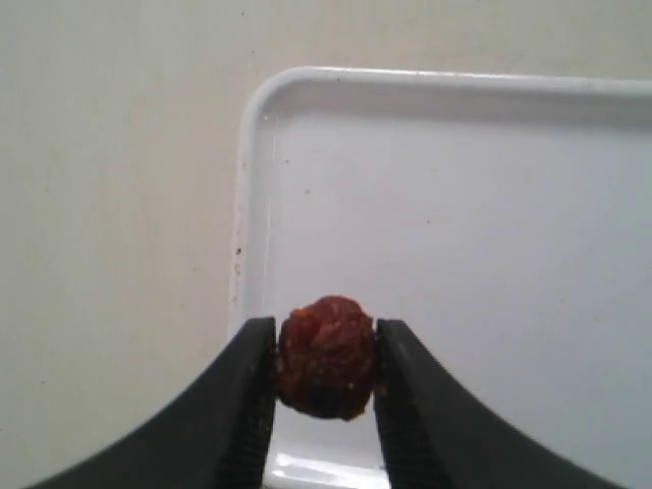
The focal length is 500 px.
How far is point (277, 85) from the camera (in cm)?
22.7
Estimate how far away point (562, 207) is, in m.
0.217
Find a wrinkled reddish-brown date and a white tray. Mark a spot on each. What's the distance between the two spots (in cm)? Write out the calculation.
Wrinkled reddish-brown date: at (327, 361), depth ≈ 10.9 cm
White tray: at (476, 206), depth ≈ 22.2 cm
Offset across the image ≈ 7.6 cm
Depth offset = 22.2 - 10.9 = 11.3 cm
Distance = √(offset across the image² + depth offset²) = √(7.6² + 11.3²) = 13.6 cm
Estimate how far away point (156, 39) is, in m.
0.242
